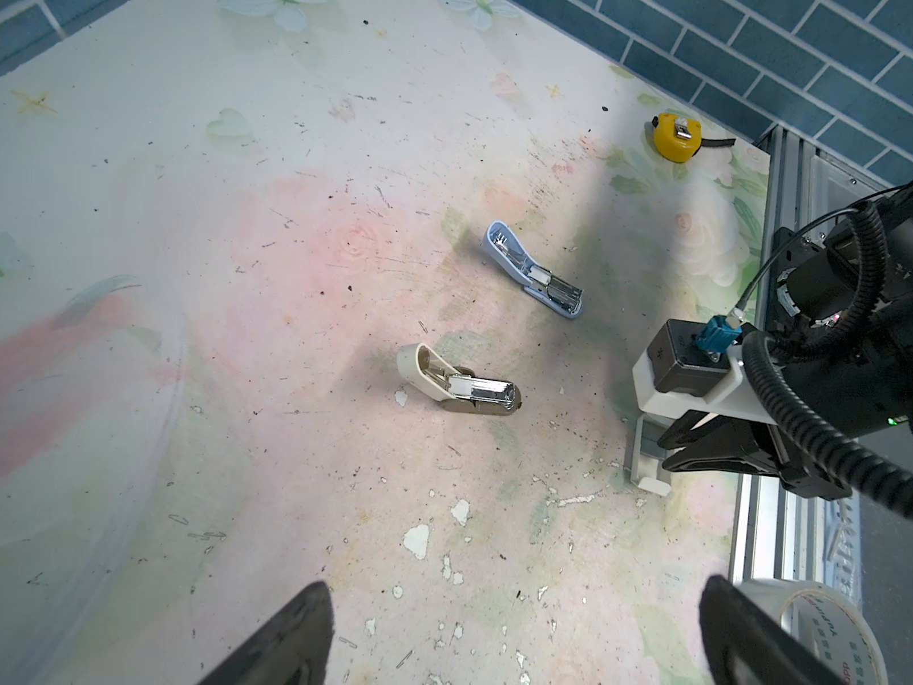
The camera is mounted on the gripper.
Question: to line up with the beige stapler near (x=457, y=386), should the gripper go left or right?
Answer: left

Question: How should the beige stapler near (x=457, y=386) be displaced, using the camera's left/right, up/down and forward/back directions, so that it sits where the blue stapler near (x=534, y=275) is? In inches, please.
Answer: right: 2.5 in, up: 3.7 in, forward: 2.1 in

